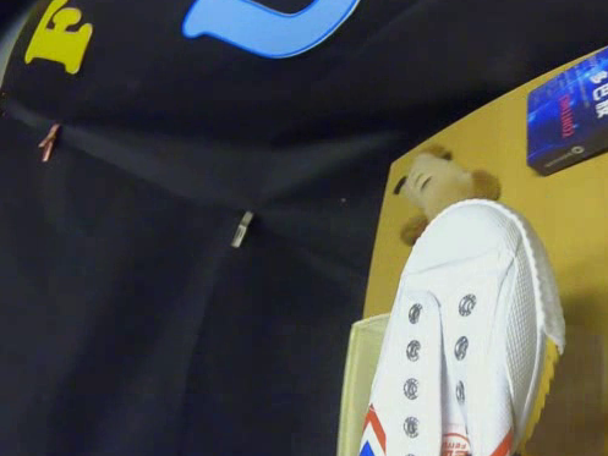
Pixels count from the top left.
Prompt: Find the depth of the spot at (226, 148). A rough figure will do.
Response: 43 inches

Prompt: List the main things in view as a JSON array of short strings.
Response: ["white shoe", "brown plush toy", "dark blue box", "cream container", "yellow-tan tabletop", "black cloth", "yellow letter F", "blue curved shape", "red clip", "silver clip"]

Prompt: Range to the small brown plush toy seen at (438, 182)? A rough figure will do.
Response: 23 inches

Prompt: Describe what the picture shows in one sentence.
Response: A white shoe with metal eyelets is in front of a brown plush toy near a dark blue box on a yellowish-tan tabletop, beside a black cloth with clips and colourful shapes on it.

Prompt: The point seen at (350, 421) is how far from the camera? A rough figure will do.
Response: 15 inches

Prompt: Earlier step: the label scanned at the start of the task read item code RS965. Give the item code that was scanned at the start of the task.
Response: RS965

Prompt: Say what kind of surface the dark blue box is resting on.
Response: a yellowish-tan tabletop

